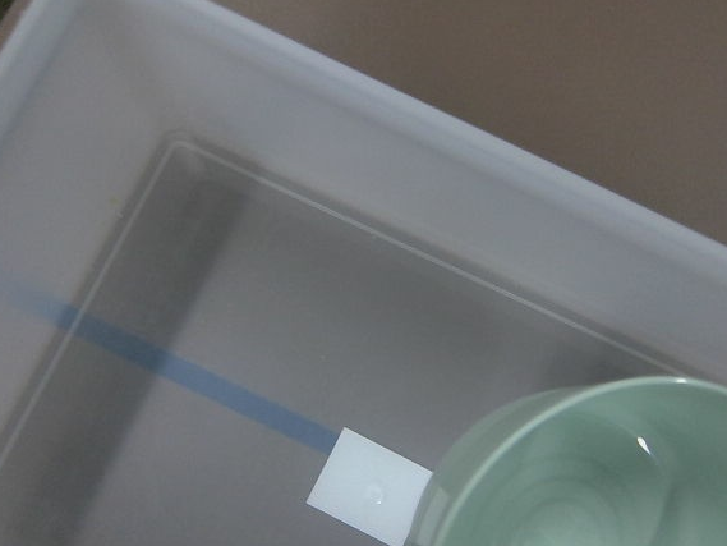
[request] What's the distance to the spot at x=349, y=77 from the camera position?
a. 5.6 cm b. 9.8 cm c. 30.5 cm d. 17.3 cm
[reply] d
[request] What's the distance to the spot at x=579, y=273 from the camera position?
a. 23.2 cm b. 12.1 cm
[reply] a
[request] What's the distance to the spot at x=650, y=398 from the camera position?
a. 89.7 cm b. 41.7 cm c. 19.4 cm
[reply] c
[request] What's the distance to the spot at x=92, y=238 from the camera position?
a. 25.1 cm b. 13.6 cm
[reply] a
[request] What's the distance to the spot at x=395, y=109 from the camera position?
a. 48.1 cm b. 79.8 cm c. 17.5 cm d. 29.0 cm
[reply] c
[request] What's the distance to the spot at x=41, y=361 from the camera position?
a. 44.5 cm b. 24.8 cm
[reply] b
